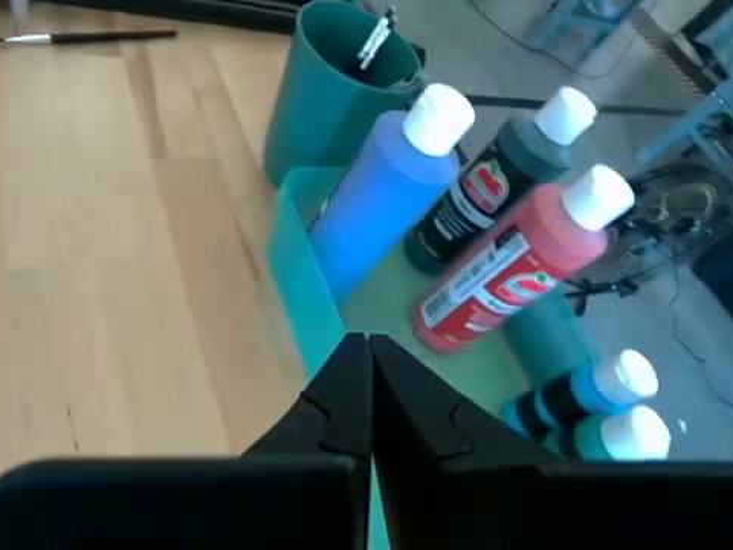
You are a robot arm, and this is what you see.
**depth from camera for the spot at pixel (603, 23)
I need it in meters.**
The spot at pixel (603, 23) sits about 3.182 meters away.

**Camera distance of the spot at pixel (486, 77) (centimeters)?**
Looks like 260.4 centimeters.

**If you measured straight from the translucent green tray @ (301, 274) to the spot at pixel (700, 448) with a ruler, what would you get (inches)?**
Just about 78.3 inches.

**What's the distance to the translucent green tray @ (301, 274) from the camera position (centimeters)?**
Around 29.0 centimeters.

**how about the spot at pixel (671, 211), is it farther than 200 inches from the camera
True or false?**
False.

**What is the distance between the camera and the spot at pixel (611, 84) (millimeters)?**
Approximately 3331 millimeters.

